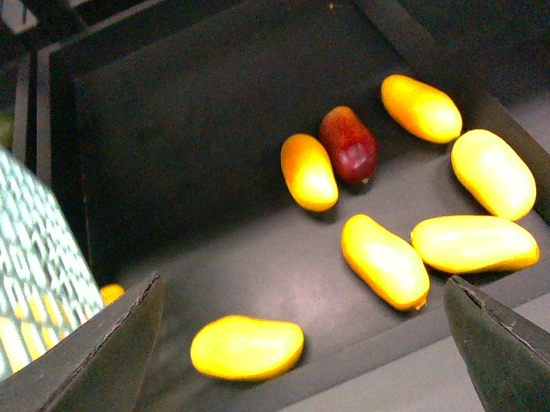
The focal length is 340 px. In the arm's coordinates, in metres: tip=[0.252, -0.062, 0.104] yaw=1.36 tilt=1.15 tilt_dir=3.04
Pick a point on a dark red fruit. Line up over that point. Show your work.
Dark red fruit: at (348, 142)
Spot straight below the gripper: (350, 399)
Offset right in the image ≈ 0.031 m
Offset up in the image ≈ 0.279 m
Image right, in the arm's axes = (cos(yaw), sin(yaw)) = (cos(1.36), sin(1.36)) = (0.209, 0.978)
Image up, in the arm's axes = (-sin(yaw), cos(yaw)) = (-0.978, 0.209)
Move = offset right × image right + offset up × image up = 0.031 × (0.209, 0.978) + 0.279 × (-0.978, 0.209) = (-0.266, 0.089) m
New position = tip + move = (0.252, -0.062) + (-0.266, 0.089) = (-0.014, 0.027) m
Length of the move = √((-0.266)² + 0.089²) = 0.280 m
Already lined up (within 0.02 m)? 0.280 ≥ 0.02, so no
